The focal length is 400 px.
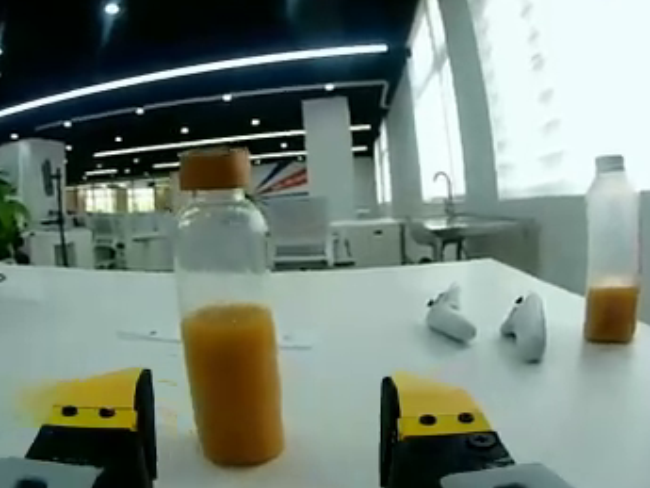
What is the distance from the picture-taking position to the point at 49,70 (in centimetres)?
341.6

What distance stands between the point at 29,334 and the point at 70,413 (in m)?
0.581

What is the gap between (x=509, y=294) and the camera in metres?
0.672

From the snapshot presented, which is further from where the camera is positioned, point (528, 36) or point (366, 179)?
point (366, 179)

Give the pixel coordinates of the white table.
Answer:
(637, 407)

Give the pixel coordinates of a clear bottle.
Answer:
(232,351)

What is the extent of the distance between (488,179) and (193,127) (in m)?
3.823

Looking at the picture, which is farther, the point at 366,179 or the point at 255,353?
the point at 366,179

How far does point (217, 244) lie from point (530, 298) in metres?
0.404

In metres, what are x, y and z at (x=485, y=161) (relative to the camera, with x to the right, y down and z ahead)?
(0.956, -0.458, 2.195)

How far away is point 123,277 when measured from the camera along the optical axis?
0.997m

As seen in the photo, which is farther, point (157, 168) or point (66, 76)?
point (157, 168)

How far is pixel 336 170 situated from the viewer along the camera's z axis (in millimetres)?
4663

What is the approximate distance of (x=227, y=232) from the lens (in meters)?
0.241

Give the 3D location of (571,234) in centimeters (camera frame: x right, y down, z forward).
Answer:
(91.9, 0.0, 128.4)

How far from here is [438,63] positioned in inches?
118.12

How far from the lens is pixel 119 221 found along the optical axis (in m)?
4.437

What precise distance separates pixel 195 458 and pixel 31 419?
0.543 ft

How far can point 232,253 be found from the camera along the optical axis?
0.241 metres
